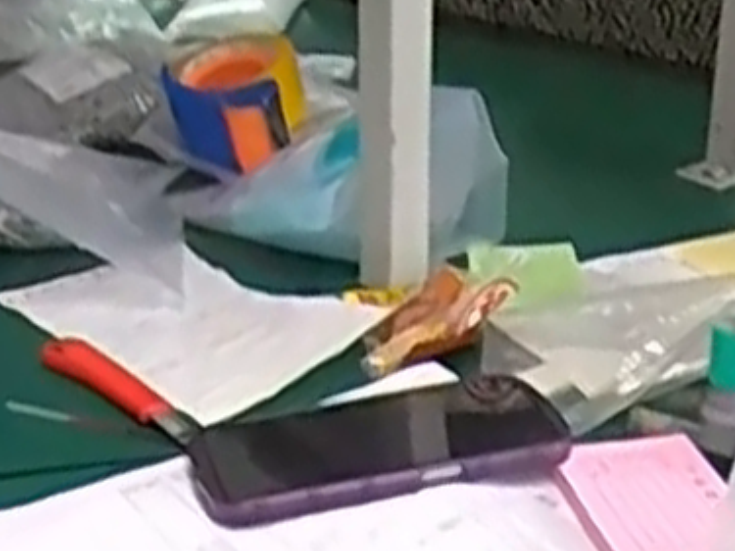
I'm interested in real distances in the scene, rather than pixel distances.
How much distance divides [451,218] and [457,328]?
0.548 feet

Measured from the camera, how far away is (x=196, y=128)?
107.1 centimetres

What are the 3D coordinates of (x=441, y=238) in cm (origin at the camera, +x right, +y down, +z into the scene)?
(4.8, -2.4, 92.2)

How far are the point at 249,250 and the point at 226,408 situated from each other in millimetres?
239

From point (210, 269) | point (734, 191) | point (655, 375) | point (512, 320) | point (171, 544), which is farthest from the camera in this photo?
point (734, 191)

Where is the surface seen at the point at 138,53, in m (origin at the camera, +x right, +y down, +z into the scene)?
(-0.204, -0.197, 1.246)

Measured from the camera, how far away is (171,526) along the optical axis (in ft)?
2.08

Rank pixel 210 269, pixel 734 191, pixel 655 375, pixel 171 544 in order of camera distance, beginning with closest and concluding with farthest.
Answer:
pixel 171 544
pixel 655 375
pixel 210 269
pixel 734 191

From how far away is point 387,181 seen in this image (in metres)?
0.86

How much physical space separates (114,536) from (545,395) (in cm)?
24.5

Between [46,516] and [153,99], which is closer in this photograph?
[46,516]

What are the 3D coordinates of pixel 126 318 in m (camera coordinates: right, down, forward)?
(-0.147, 0.026, 0.860)

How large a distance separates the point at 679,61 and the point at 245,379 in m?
0.78

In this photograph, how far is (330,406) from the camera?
0.74 metres

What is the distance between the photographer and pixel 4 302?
871 mm

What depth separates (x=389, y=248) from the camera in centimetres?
87.4

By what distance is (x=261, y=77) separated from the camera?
1.06m

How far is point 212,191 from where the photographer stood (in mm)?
1042

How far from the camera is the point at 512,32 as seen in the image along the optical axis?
1.60 meters

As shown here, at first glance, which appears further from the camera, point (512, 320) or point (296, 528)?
point (512, 320)

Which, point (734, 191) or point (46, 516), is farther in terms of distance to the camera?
point (734, 191)

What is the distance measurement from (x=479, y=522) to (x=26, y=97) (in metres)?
0.74

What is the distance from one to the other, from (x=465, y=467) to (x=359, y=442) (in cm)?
10.2
